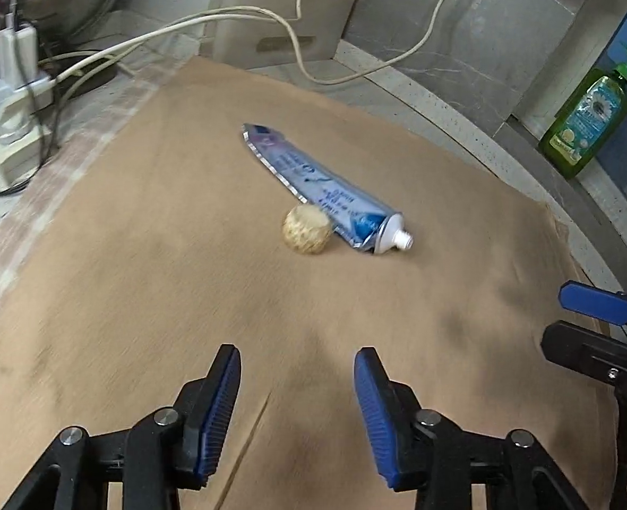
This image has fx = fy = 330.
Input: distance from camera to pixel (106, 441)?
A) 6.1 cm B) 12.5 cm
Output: A
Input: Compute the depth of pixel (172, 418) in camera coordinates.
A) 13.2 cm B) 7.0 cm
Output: B
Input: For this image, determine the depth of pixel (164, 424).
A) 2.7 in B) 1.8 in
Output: A
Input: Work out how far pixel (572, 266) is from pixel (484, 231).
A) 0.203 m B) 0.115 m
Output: A
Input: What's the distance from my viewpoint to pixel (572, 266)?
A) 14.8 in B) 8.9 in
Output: A
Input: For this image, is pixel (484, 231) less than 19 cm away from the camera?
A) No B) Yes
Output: A
